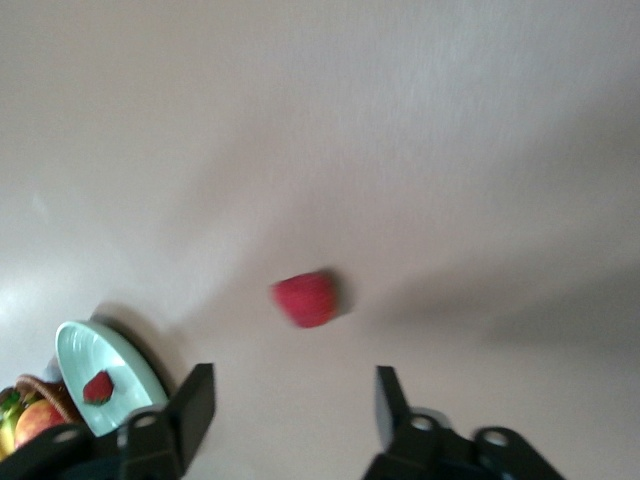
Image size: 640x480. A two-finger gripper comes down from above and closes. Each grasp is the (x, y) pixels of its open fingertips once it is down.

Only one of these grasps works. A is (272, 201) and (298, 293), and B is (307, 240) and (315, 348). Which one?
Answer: B

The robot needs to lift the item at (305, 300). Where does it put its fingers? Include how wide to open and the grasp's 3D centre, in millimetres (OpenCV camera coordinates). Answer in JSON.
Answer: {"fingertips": [[279, 260], [337, 336]], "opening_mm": 59, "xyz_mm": [-9, 35, 239]}

